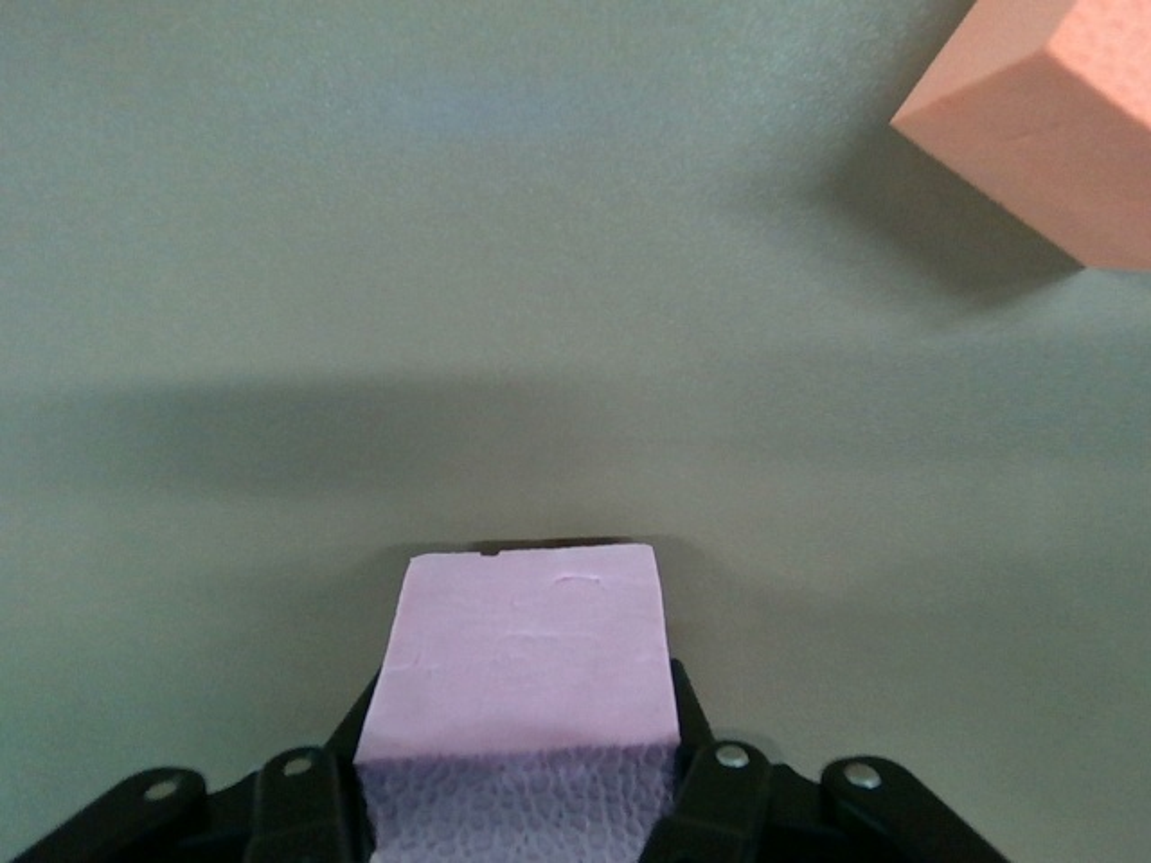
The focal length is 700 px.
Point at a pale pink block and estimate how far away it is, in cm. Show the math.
Pixel: (522, 651)
Edge pixels: (386, 659), (666, 641)
Apparent span = sqrt((666 - 386)^2 + (659 - 641)^2) = 281 px
Actual span: about 5.4 cm
Depth = focal length * actual span / apparent span = 700 * 5.4 / 281 = 13.5 cm
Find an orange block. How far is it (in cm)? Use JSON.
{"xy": [1033, 103], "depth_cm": 10.9}
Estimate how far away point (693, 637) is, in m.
0.190
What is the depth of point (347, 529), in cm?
18.9
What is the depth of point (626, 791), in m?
0.114
